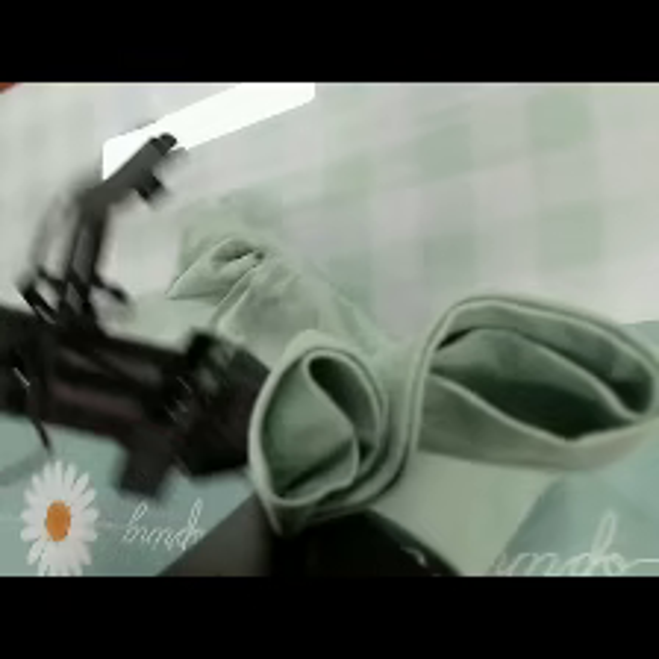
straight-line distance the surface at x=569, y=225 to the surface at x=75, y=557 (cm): 50.5
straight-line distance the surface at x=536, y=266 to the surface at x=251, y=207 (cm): 24.3
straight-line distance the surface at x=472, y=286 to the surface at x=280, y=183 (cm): 18.9
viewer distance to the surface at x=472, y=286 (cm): 44.6
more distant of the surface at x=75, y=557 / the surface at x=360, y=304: surface at x=75, y=557
